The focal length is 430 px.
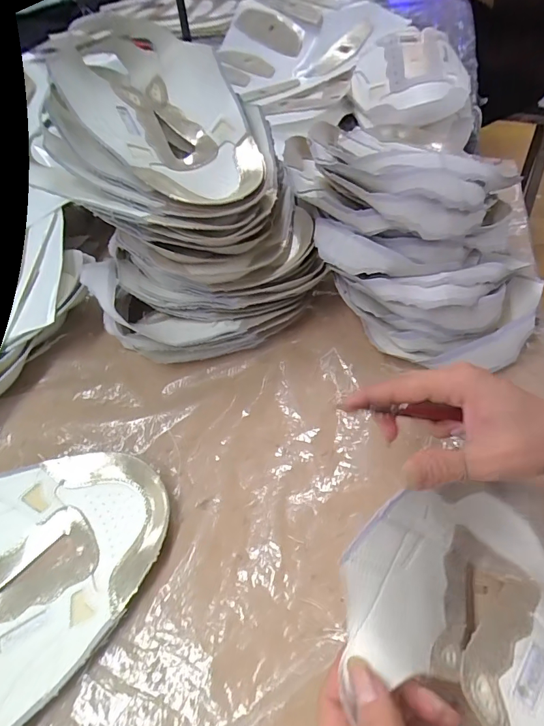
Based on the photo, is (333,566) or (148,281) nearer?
(333,566)

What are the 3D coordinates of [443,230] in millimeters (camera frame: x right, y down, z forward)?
(139, -107, 351)

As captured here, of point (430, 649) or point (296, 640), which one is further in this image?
point (296, 640)

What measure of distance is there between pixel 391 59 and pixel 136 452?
0.655 m

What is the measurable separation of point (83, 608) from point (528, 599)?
0.958 ft

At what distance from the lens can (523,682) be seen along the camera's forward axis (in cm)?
23.5

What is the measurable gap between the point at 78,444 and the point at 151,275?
17.7 cm

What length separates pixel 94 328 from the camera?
0.477 metres

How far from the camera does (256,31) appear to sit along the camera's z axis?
0.873 m

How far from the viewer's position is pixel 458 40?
880 mm

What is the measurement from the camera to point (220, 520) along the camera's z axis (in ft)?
1.105

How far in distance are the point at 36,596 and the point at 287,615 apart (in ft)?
0.589

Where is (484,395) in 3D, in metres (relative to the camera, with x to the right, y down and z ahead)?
(0.125, 0.019, 0.253)

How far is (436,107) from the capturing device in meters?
0.593

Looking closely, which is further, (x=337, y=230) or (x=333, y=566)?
(x=337, y=230)

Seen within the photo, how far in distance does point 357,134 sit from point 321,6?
0.632 metres

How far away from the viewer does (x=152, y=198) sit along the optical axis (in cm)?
37.5

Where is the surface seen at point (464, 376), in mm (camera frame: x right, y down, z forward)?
(116, 8, 260)

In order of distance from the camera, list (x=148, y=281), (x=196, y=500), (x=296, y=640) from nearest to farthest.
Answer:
(x=296, y=640) < (x=196, y=500) < (x=148, y=281)

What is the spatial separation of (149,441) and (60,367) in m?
0.137

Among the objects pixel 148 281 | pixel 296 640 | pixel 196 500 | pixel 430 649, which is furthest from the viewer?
pixel 148 281

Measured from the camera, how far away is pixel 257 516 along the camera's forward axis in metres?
0.338

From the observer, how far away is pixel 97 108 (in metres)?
0.384
